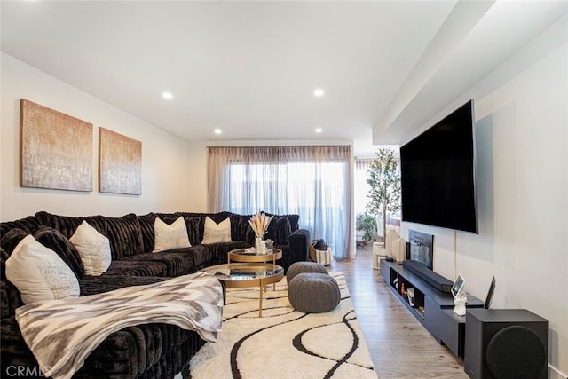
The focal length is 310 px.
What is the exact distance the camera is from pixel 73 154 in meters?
3.35

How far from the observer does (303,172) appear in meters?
6.31

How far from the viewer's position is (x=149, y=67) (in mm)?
2945

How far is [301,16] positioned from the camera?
7.05 feet

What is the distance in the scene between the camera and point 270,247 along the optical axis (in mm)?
4227

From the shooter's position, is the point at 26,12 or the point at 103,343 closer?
the point at 103,343

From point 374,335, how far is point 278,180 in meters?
4.07

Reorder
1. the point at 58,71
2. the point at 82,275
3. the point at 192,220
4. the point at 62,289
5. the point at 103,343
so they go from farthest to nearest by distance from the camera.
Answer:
the point at 192,220 > the point at 58,71 > the point at 82,275 > the point at 62,289 > the point at 103,343

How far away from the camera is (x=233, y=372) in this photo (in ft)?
6.52

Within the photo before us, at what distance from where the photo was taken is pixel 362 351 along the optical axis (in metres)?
2.28

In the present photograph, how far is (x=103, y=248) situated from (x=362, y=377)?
97.1 inches

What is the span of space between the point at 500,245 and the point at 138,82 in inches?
145

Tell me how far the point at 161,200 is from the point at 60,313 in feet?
12.7

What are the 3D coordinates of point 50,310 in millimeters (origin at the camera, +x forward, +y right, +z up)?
(1696, -1286, -664)

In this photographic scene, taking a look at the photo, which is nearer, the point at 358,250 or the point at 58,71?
the point at 58,71

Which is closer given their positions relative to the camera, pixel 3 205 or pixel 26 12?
pixel 26 12

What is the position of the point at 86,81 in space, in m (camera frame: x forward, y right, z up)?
(3.27, -2.10, 1.15)

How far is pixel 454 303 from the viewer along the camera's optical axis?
2.32 meters

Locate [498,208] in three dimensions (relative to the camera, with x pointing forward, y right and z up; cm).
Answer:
(235, 163, -14)

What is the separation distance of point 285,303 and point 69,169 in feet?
8.94

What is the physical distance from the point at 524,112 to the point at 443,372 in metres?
1.81

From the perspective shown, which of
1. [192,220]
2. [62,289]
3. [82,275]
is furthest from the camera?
[192,220]

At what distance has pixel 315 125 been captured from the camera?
519 cm
